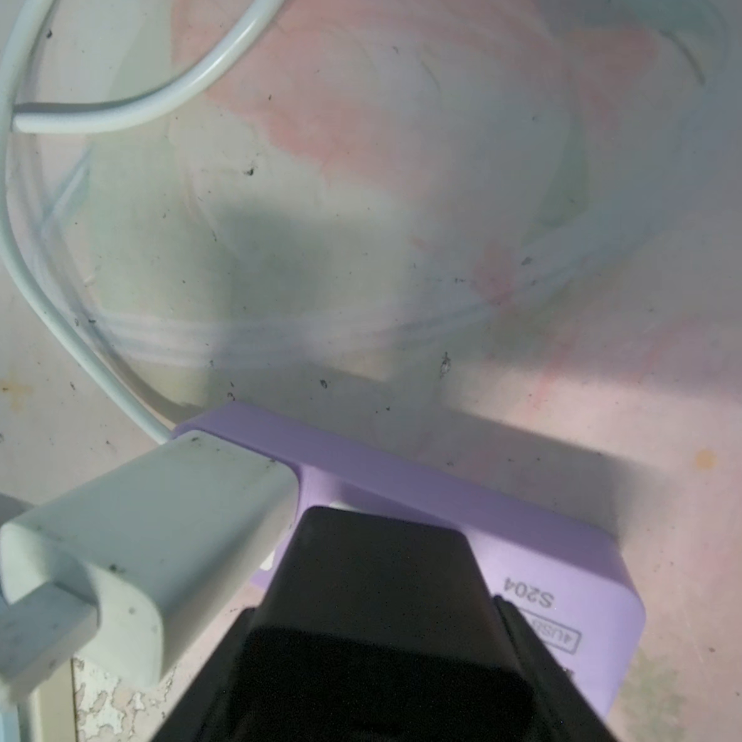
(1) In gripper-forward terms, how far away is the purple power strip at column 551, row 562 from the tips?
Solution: approximately 2.4 cm
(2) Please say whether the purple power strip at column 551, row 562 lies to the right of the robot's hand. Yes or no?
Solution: yes
